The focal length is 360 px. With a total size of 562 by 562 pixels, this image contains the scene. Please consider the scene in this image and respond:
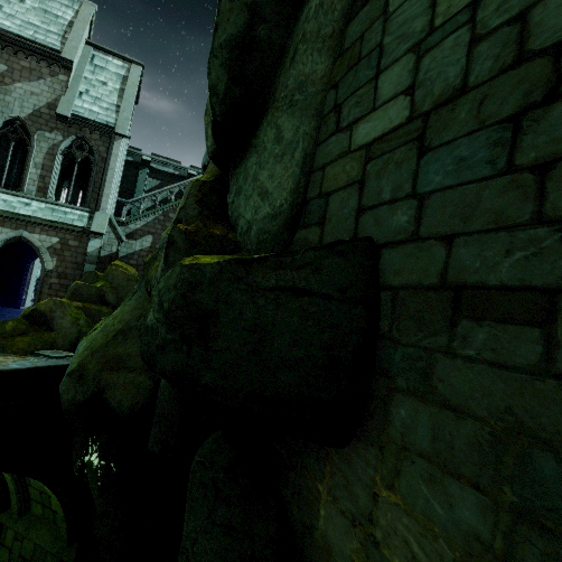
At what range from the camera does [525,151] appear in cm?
241

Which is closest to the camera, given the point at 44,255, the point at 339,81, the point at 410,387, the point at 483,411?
the point at 483,411

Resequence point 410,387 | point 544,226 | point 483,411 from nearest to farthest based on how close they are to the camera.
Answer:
point 544,226 < point 483,411 < point 410,387

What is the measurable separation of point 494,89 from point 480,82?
0.60 ft

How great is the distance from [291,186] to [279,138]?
45.2 inches

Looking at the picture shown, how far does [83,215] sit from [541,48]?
79.8 feet

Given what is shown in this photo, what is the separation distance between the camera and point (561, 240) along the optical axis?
83.0 inches

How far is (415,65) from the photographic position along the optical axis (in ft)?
12.0

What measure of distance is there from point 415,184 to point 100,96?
86.1ft

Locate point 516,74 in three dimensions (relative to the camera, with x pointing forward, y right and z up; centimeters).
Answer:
(257, 179, 157)

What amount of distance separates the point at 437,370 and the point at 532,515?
3.41ft

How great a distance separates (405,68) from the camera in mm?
3797

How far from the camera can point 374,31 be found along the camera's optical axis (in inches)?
178

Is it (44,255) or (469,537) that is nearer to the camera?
(469,537)

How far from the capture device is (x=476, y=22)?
3.00m

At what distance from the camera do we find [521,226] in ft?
7.72

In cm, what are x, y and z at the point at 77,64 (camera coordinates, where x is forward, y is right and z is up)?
(2358, -1288, 1389)

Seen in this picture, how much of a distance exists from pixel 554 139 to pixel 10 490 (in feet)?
59.8

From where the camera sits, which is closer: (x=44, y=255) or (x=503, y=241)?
(x=503, y=241)

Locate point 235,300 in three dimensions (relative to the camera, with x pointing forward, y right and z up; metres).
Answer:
(4.19, -0.51, -0.22)

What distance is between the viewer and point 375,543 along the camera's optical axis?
10.1ft

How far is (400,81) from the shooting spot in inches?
152
